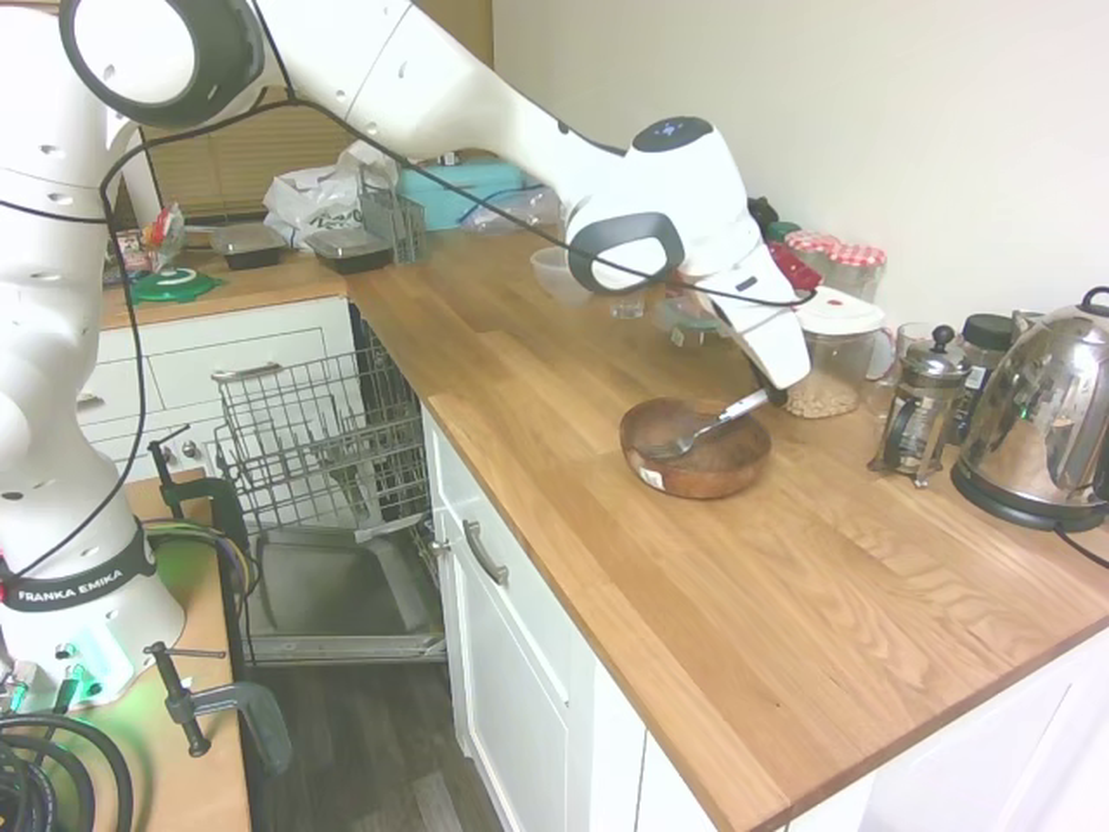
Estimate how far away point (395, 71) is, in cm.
51.4
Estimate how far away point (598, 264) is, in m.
0.622
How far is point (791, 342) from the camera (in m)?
0.629
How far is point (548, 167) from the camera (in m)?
0.686
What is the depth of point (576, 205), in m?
0.661
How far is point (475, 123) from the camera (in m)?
0.585
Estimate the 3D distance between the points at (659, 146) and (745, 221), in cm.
11.2
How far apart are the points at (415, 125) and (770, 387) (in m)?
0.466
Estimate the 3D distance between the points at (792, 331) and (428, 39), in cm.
39.8
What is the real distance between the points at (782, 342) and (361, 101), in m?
0.418
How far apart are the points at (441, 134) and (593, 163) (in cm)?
18.9
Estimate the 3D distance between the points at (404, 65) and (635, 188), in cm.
21.4
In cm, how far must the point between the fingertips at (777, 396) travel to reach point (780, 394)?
1.4
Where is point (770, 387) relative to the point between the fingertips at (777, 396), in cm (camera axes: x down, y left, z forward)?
-0.9, 1.7, -2.8
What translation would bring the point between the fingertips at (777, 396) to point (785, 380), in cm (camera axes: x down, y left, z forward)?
-1.1, 3.9, -14.2
